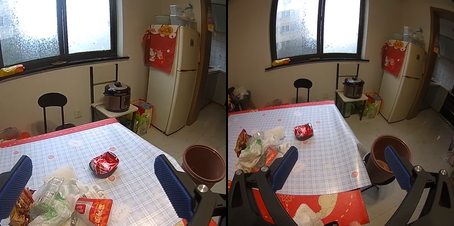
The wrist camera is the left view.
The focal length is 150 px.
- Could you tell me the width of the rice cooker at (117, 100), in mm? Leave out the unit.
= 267
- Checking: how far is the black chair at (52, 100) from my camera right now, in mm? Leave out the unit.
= 1188
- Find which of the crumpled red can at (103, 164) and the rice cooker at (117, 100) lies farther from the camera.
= rice cooker
